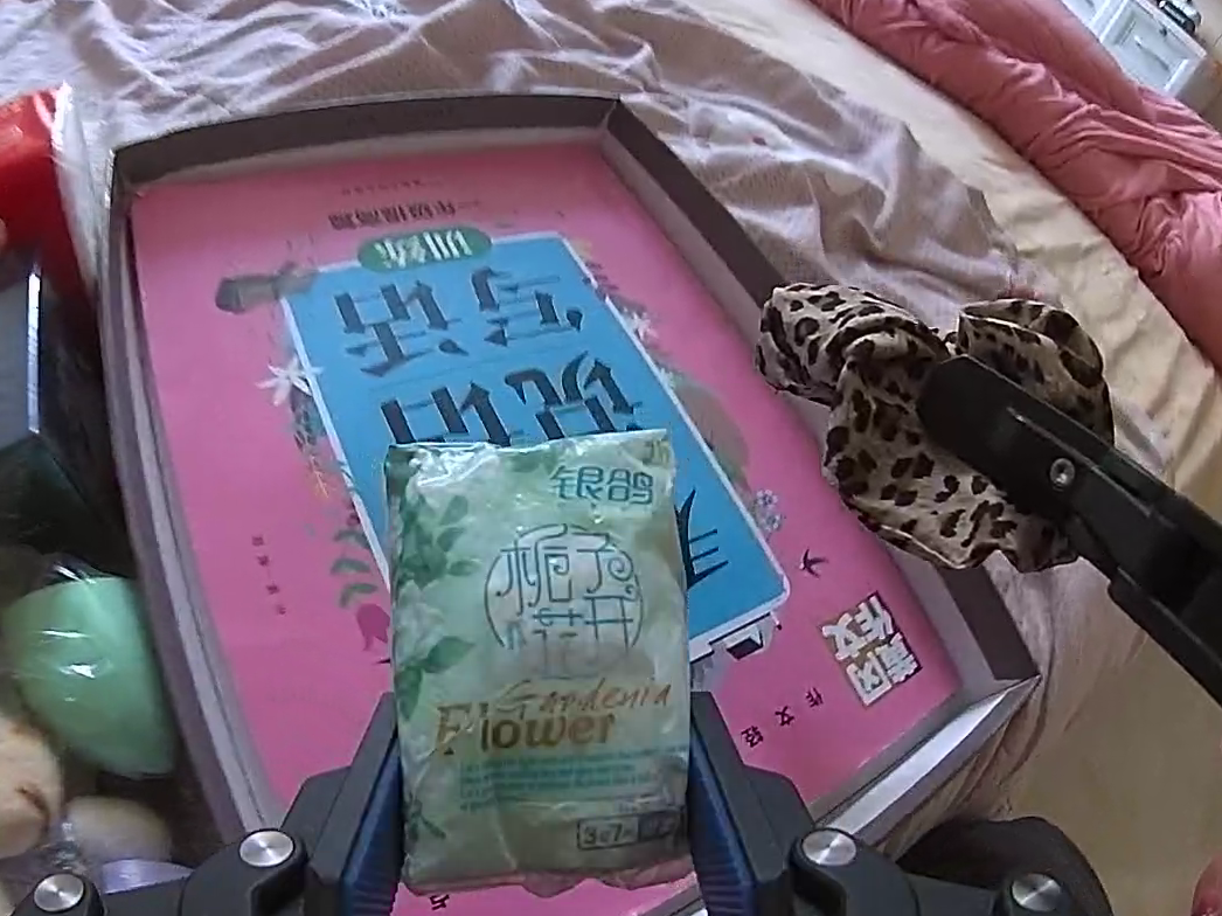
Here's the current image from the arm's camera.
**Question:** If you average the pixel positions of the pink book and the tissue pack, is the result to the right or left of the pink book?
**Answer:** Right.

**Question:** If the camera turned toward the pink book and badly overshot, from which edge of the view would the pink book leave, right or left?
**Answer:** Right.

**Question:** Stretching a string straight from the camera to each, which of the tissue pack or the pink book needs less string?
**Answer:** The tissue pack.

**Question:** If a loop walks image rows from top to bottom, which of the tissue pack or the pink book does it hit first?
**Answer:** The pink book.

